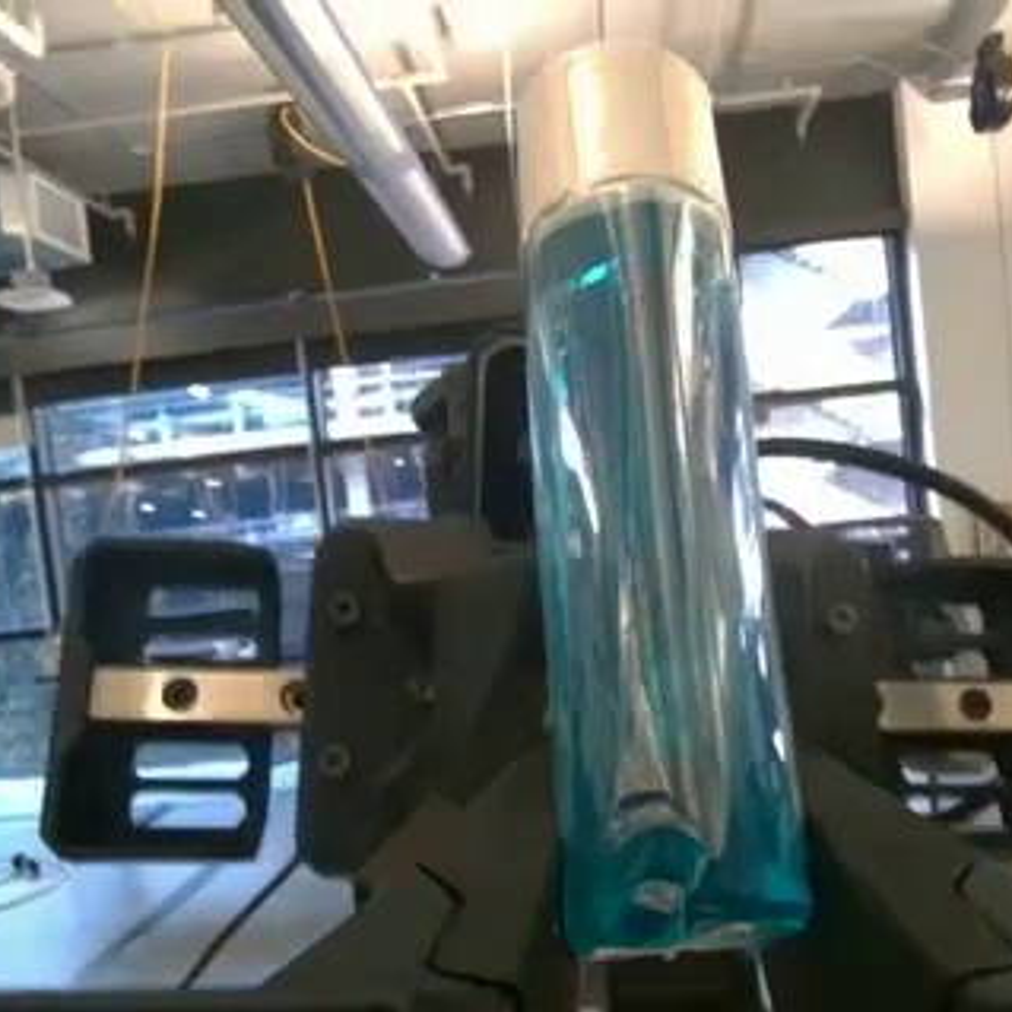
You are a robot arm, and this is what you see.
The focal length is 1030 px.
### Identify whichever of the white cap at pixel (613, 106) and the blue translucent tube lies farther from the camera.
the white cap

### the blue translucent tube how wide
1.9 cm

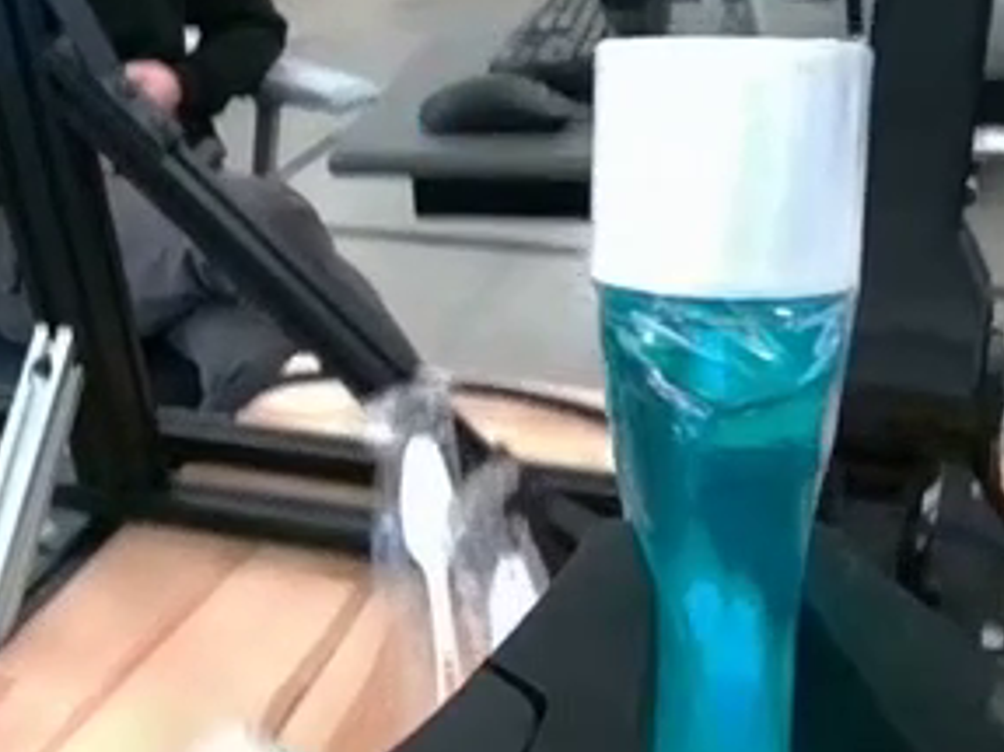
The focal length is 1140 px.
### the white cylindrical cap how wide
2.1 cm

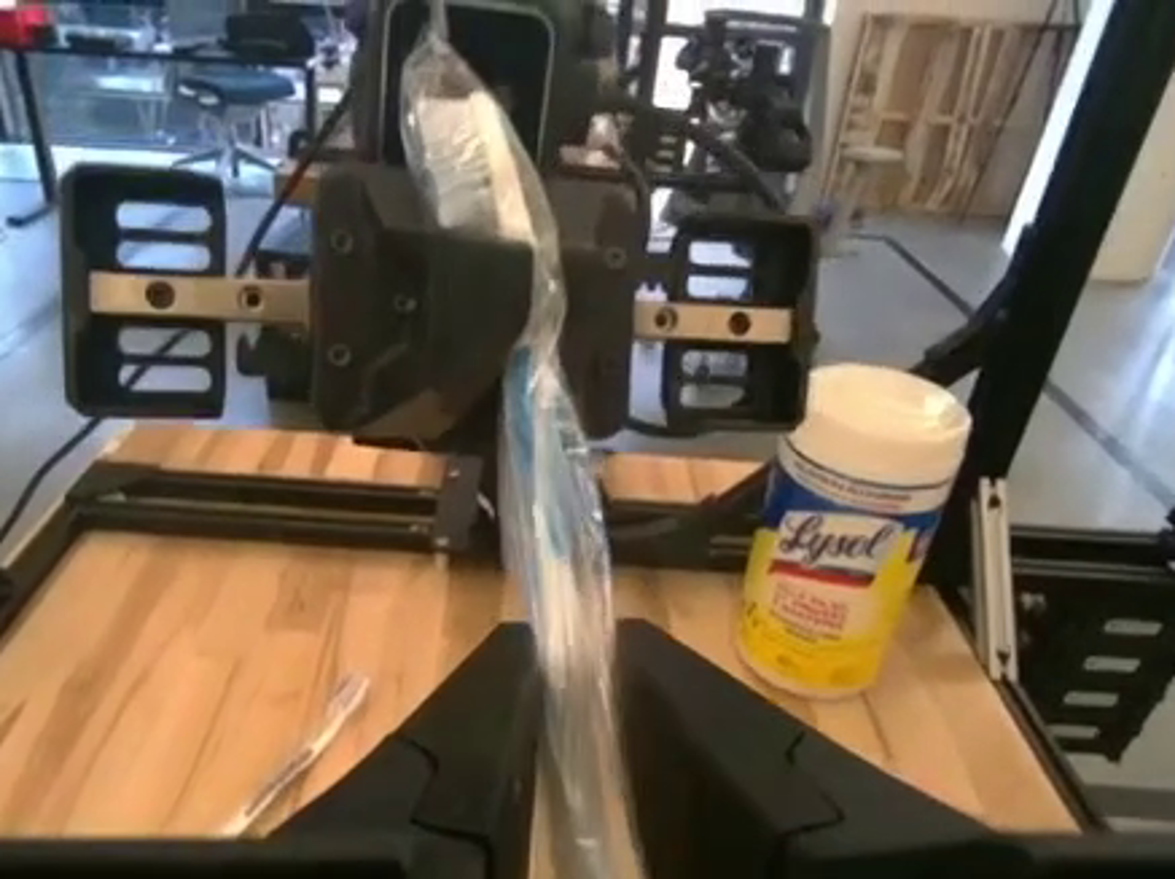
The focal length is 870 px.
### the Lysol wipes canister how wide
10.0 cm

